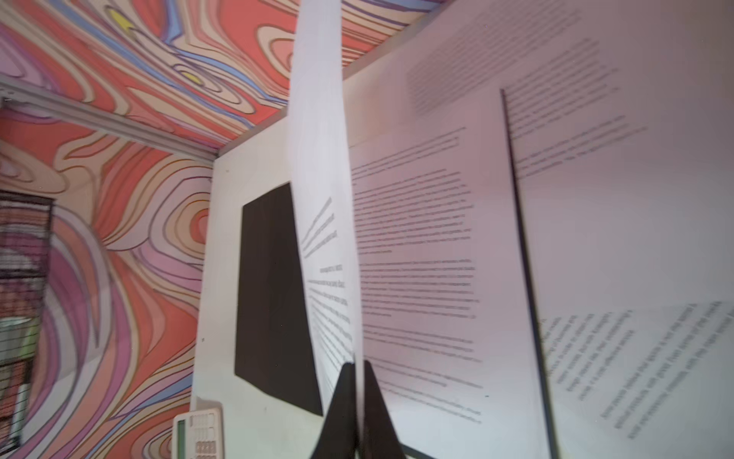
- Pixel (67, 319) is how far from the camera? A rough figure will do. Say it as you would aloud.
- Five hundred twenty millimetres
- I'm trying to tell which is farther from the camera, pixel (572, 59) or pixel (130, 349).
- Pixel (130, 349)
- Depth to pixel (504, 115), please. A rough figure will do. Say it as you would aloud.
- Two hundred twenty-five millimetres
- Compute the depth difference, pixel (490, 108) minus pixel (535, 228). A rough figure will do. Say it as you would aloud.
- Thirty-three millimetres
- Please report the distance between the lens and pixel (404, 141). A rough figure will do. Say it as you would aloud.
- Two hundred ninety-two millimetres
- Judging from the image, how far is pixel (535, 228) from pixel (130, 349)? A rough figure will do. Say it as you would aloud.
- Eight hundred three millimetres
